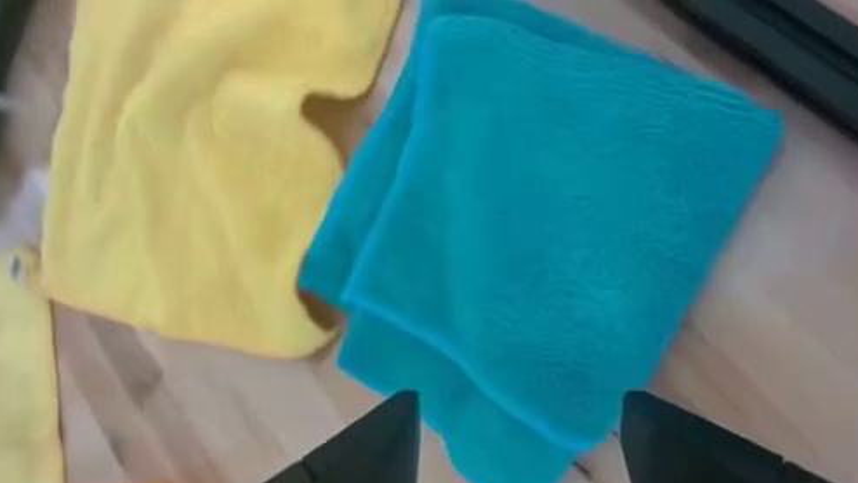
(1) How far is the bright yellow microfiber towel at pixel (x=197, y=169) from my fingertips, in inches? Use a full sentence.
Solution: The straight-line distance between the gripper tips and the bright yellow microfiber towel at pixel (x=197, y=169) is 11.3 in.
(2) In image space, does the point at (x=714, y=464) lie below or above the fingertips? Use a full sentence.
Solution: In the camera image, the point at (x=714, y=464) is below the fingertips.
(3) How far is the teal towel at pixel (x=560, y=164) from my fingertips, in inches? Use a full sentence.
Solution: The straight-line distance between the gripper tips and the teal towel at pixel (x=560, y=164) is 4.8 in.
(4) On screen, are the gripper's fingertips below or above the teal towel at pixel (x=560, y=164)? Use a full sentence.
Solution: The gripper's fingertips appear below the teal towel at pixel (x=560, y=164) in the picture.
